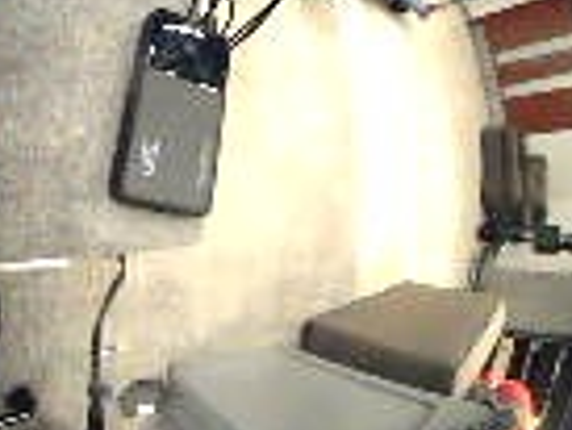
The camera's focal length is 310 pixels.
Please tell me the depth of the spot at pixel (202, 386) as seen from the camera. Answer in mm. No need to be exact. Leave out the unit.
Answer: 712
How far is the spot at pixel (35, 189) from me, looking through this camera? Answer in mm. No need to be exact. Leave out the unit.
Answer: 144
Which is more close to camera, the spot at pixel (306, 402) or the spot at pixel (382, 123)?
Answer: spot at pixel (306, 402)
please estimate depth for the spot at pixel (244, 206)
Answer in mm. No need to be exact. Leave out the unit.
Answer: 971
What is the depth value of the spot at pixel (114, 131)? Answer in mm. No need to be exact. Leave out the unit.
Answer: 181
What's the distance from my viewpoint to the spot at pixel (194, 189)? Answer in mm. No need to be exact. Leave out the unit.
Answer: 195
